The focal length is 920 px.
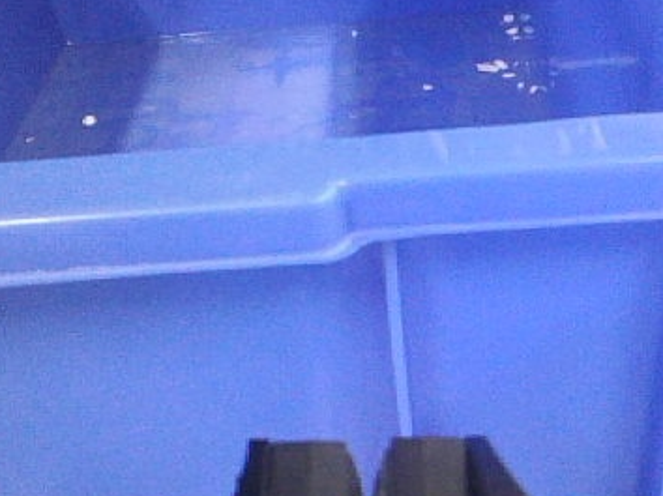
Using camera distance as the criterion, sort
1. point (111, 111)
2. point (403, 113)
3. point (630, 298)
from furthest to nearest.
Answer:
point (111, 111), point (403, 113), point (630, 298)

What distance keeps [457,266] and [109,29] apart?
0.503m

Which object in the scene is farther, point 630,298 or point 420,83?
point 420,83

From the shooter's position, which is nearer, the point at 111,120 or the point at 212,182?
the point at 212,182

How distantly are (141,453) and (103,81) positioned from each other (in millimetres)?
406

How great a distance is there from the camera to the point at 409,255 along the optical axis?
19.4 cm

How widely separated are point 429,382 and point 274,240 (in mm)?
64

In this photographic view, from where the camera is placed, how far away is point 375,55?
23.28 inches

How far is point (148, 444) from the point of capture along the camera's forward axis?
0.234 m

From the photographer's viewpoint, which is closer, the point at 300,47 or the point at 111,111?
the point at 111,111

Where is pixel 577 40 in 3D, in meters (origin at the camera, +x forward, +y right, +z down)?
(0.442, 0.118, -0.100)

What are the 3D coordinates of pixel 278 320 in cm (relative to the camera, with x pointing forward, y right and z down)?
(20.7, -1.2, 1.6)

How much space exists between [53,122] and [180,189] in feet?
1.349

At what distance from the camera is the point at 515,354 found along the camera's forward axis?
216 millimetres

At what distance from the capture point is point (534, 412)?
22.9cm

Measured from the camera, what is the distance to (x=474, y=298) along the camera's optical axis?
0.668 ft

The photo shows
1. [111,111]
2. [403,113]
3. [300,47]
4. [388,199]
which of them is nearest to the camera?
[388,199]

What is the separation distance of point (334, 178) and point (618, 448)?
0.116m

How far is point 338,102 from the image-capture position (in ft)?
1.797

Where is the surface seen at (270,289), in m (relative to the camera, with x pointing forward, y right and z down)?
(0.201, -0.013, 0.009)

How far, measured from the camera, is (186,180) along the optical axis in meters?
0.180

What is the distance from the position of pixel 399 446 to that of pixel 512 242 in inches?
3.79

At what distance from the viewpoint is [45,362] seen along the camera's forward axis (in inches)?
8.53
